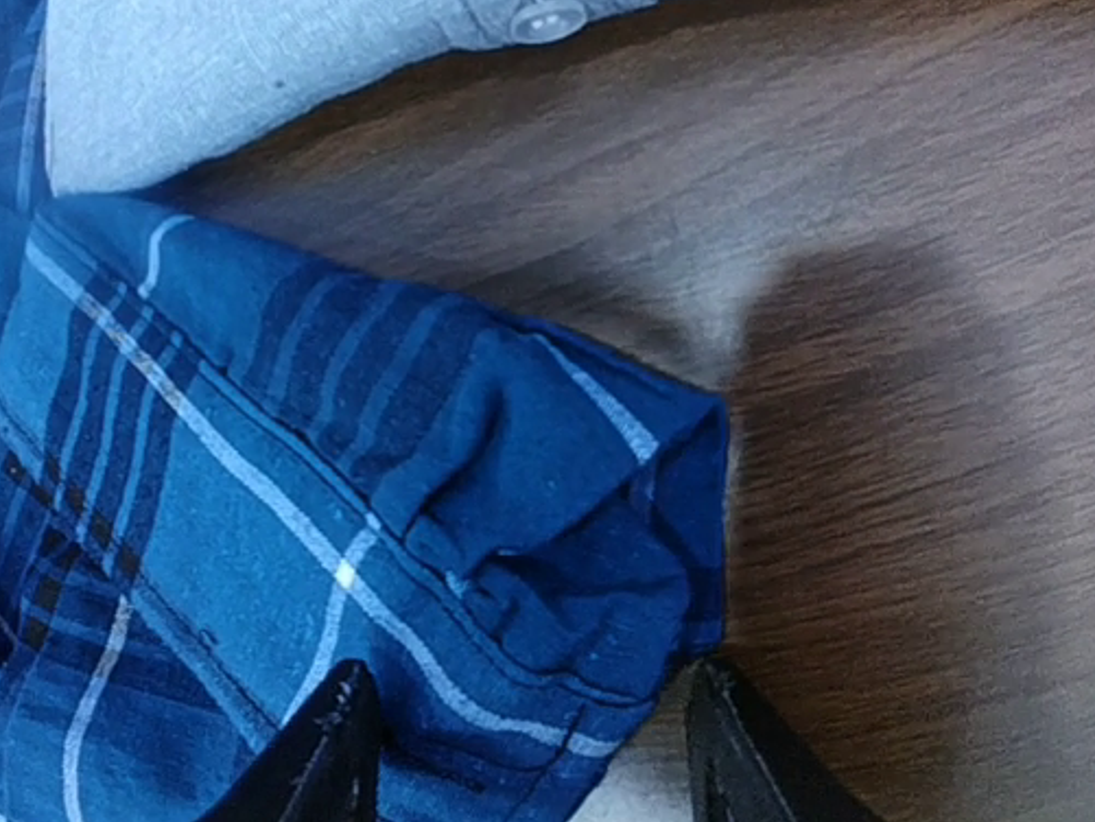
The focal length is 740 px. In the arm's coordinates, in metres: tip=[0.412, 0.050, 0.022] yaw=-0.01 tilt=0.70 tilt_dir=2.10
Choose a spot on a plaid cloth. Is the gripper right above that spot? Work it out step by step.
Plaid cloth: pixel (154, 464)
Where the gripper would land: (533, 704)
Gap right in the image: about -0.070 m
Gap up in the image: about 0.032 m
Image right, in the arm's axes = (cos(yaw), sin(yaw)) = (cos(-0.01), sin(-0.01)) = (1.000, -0.010)
Image up, in the arm's axes = (-sin(yaw), cos(yaw)) = (0.010, 1.000)
Move = gap right * image right + gap up * image up = -0.070 * (1.000, -0.010) + 0.032 * (0.010, 1.000) = (-0.070, 0.033) m
New position = tip + move = (0.412, 0.050) + (-0.070, 0.033) = (0.342, 0.083) m
Length of the move = sqrt((-0.070)^2 + 0.033^2) = 0.077 m
Lined up (within 0.02 m)? 0.077 >= 0.02, so no
